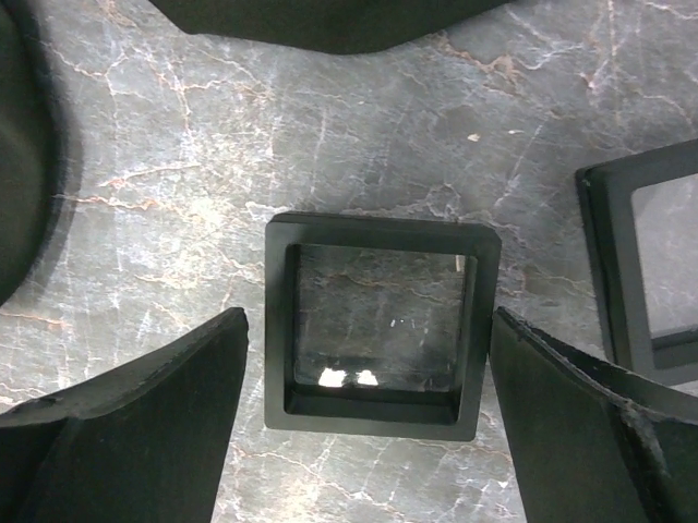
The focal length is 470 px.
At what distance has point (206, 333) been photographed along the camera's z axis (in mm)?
119

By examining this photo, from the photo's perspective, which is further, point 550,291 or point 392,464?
point 392,464

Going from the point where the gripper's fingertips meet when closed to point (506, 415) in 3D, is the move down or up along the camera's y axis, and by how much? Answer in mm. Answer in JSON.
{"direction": "down", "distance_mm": 25}

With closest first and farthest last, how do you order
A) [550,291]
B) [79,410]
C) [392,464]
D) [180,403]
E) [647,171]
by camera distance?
[79,410] < [180,403] < [647,171] < [550,291] < [392,464]

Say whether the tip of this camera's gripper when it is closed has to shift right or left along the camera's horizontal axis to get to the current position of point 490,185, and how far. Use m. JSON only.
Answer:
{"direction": "right", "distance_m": 0.040}

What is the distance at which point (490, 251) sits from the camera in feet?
0.473

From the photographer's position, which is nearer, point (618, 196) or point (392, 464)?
point (618, 196)

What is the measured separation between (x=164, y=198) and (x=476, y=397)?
0.126 metres

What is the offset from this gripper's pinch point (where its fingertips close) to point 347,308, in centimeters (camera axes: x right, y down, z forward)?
(-0.6, -0.1, 1.6)

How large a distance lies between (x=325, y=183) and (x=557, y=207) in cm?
7.6

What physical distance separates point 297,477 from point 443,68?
158 millimetres

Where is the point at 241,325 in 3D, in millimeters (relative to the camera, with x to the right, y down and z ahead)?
(-32, 19, 143)

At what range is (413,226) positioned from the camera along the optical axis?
0.150 m

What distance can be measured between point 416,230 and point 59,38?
0.422 feet

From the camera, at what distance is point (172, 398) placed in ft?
0.310

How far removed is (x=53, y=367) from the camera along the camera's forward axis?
0.184 metres

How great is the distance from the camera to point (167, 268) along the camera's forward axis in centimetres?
16.9

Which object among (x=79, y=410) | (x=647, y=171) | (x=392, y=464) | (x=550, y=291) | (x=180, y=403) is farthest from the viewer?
(x=392, y=464)

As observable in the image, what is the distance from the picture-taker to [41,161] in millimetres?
152

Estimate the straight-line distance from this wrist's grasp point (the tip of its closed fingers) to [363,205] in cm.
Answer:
3.6

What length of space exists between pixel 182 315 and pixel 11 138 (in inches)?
2.98

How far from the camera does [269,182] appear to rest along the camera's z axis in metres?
0.157

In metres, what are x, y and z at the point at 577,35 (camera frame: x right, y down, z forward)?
(0.068, -0.067, 0.136)

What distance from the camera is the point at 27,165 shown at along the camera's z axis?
151 mm

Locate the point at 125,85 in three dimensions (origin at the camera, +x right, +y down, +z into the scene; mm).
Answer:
(-72, -57, 155)

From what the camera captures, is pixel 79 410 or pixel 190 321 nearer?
pixel 79 410

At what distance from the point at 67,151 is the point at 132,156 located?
0.075ft
